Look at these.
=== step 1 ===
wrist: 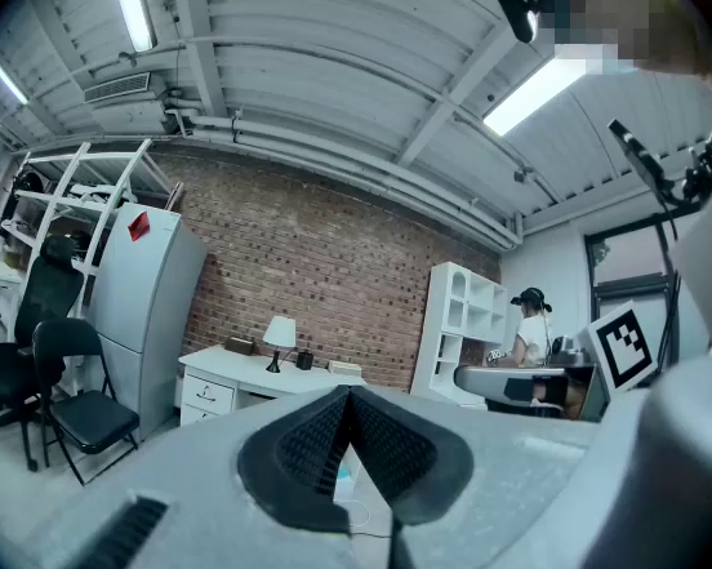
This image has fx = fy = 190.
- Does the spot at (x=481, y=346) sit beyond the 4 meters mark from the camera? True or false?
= false
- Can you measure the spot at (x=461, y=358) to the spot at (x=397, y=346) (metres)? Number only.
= 0.89
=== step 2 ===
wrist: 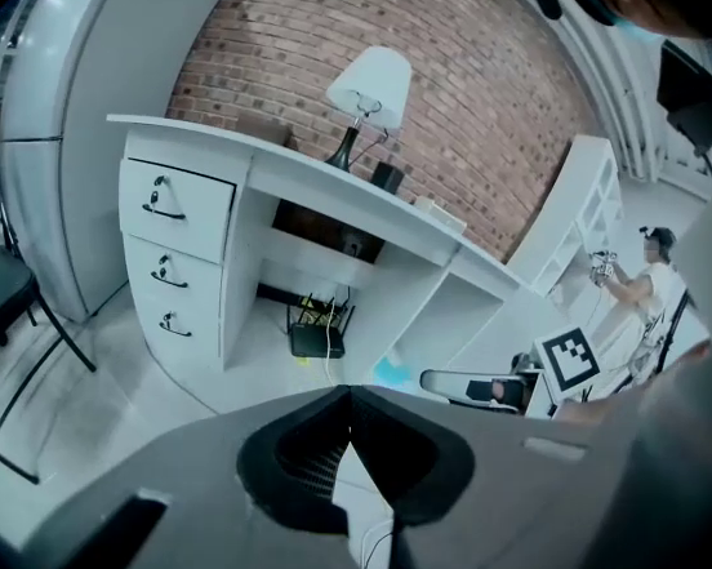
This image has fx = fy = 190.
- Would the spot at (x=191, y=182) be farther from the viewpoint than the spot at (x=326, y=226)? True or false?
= false
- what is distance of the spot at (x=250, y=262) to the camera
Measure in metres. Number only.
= 0.62
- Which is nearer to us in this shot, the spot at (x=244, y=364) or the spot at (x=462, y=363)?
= spot at (x=244, y=364)
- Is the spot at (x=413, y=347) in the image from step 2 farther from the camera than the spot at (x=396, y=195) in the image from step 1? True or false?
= false
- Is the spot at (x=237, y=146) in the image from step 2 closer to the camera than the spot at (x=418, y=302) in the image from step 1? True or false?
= true
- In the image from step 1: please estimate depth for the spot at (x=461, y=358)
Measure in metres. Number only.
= 2.06
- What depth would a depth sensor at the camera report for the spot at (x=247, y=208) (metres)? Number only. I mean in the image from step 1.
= 1.58
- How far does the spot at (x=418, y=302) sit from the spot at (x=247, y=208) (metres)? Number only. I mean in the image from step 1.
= 1.92
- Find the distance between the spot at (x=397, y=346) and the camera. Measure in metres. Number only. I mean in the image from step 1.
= 1.84
